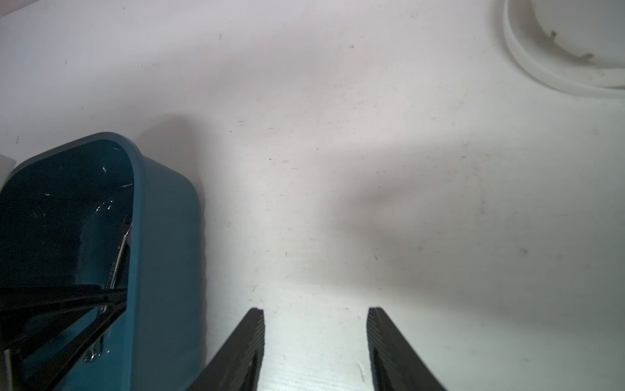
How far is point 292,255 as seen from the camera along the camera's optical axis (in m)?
0.163

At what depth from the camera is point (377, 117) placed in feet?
0.558

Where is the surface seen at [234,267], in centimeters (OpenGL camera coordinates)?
(-6.0, -5.3, -17.2)

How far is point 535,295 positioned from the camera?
4.90 inches

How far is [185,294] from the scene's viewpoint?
154 millimetres

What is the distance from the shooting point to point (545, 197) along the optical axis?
13.3 centimetres

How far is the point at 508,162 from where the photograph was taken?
0.142 meters

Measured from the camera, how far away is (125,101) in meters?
0.253

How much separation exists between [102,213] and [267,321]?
0.661ft

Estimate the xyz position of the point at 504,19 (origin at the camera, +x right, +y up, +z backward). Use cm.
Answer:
(13.7, 11.6, -15.5)

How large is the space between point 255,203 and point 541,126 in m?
0.204

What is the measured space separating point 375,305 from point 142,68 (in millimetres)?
338

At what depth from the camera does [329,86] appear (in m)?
0.187

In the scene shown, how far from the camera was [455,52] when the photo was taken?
0.167 metres

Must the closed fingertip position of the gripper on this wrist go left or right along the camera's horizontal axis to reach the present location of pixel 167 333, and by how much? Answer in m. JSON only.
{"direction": "left", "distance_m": 0.089}

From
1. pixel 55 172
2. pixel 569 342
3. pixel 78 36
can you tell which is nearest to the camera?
pixel 569 342

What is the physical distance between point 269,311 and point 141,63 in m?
0.302

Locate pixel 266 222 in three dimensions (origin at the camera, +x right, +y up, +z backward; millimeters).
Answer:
(-36, -20, -174)

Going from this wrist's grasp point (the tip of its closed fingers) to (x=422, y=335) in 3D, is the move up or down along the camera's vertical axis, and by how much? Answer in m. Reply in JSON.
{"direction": "down", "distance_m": 0.029}

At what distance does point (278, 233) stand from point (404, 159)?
10.7 cm

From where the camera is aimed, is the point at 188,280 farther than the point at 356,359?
Yes

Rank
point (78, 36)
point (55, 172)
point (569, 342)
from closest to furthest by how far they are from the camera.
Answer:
point (569, 342) < point (55, 172) < point (78, 36)

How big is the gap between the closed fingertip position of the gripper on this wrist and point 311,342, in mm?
67

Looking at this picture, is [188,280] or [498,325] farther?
[188,280]

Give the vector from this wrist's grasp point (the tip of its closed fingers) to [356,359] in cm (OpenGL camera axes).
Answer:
(2.8, -4.7, -4.4)

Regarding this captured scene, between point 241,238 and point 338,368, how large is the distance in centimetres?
10.8

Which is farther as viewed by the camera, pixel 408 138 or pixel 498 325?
pixel 408 138
